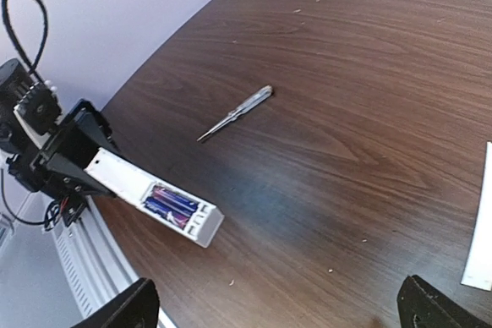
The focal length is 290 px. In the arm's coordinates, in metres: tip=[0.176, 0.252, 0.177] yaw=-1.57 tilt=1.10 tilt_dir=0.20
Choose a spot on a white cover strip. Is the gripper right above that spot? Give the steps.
White cover strip: at (479, 273)
Going straight down, the gripper lands at: (350, 315)
Gap right in the image ≈ 0.121 m
Gap up in the image ≈ 0.012 m
Image right, in the arm's axes = (cos(yaw), sin(yaw)) = (cos(-1.57), sin(-1.57)) = (0.001, -1.000)
Image up, in the arm's axes = (-sin(yaw), cos(yaw)) = (1.000, 0.001)
Move = gap right × image right + gap up × image up = 0.121 × (0.001, -1.000) + 0.012 × (1.000, 0.001) = (0.012, -0.121) m
Goal = tip + move = (0.176, 0.252) + (0.012, -0.121) = (0.188, 0.131) m
Distance to move = √(0.012² + (-0.121)²) = 0.122 m
Lined up (within 0.02 m)? 0.122 ≥ 0.02, so no
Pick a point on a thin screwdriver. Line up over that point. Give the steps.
Thin screwdriver: at (265, 91)
Going straight down, the gripper lands at: (350, 315)
Gap right in the image ≈ -0.076 m
Gap up in the image ≈ 0.297 m
Image right, in the arm's axes = (cos(yaw), sin(yaw)) = (cos(-1.57), sin(-1.57)) = (0.001, -1.000)
Image up, in the arm's axes = (-sin(yaw), cos(yaw)) = (1.000, 0.001)
Move = gap right × image right + gap up × image up = -0.076 × (0.001, -1.000) + 0.297 × (1.000, 0.001) = (0.297, 0.076) m
Goal = tip + move = (0.176, 0.252) + (0.297, 0.076) = (0.473, 0.328) m
Distance to move = √(0.297² + 0.076²) = 0.307 m
Lined up before moving (within 0.02 m)? 0.307 ≥ 0.02, so no
